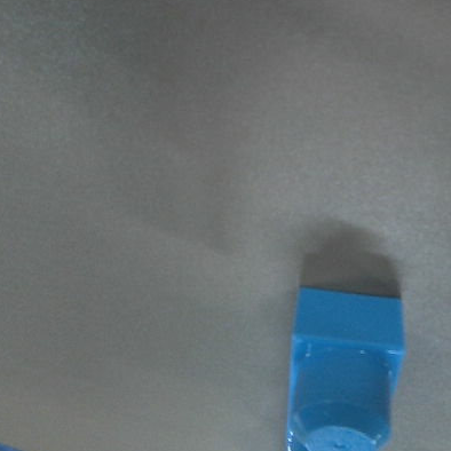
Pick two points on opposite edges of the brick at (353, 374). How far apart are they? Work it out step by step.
Real span ≈ 3.1 cm
Edges: (290, 371), (398, 377)
Span in pixels = √((398 - 290)² + (377 - 371)²) = 108 px
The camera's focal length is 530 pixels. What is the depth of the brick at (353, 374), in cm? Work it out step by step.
Depth = focal length · real span / span in pixels = 530 · 3.1 / 108 = 15.2 cm
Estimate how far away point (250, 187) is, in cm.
14.3
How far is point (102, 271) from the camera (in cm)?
17.1
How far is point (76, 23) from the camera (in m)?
0.120
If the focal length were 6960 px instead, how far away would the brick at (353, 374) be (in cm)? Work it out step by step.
Depth = focal length · real span / span in pixels = 6960 · 3.1 / 108 = 199.8 cm
